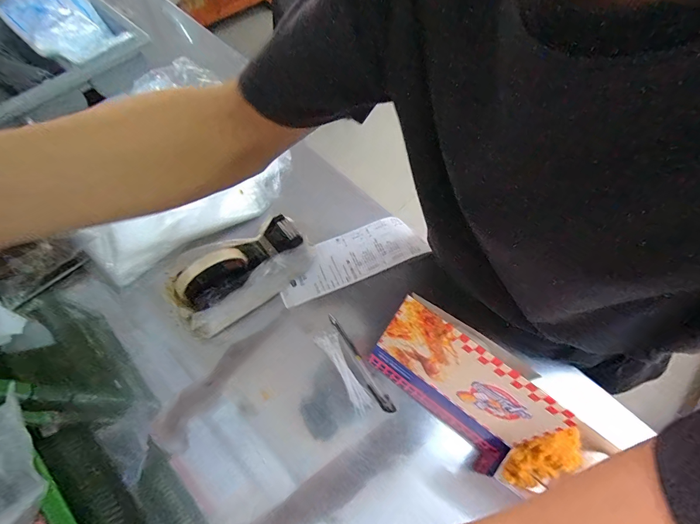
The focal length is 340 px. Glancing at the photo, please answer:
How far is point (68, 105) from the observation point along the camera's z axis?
54.8 cm

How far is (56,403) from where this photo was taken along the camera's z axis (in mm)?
426

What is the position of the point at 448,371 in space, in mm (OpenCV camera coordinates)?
(100, 112, 345)

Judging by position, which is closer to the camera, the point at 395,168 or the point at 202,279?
the point at 202,279

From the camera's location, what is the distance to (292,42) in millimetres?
246

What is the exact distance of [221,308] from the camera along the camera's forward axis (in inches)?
15.56

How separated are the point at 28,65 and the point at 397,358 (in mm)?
701

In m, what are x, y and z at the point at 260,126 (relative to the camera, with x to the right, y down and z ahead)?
(-0.076, -0.116, 0.287)

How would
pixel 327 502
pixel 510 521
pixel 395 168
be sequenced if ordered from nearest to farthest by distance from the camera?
pixel 510 521, pixel 395 168, pixel 327 502

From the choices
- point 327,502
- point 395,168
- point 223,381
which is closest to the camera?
point 395,168

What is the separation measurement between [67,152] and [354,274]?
345 millimetres

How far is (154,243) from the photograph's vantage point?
46.2cm

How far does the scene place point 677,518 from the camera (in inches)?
3.22

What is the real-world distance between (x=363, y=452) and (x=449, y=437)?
0.166 metres

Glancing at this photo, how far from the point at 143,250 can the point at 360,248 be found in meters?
0.299

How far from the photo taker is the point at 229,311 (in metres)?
0.411

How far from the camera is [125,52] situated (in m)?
0.538

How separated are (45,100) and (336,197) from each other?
0.454 m

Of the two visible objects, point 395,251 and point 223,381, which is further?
point 223,381

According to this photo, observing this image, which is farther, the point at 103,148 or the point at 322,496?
the point at 322,496

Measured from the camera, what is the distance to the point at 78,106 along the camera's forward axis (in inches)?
22.27

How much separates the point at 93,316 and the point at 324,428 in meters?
0.572

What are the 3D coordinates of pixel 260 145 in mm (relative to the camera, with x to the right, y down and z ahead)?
(-78, -101, 295)
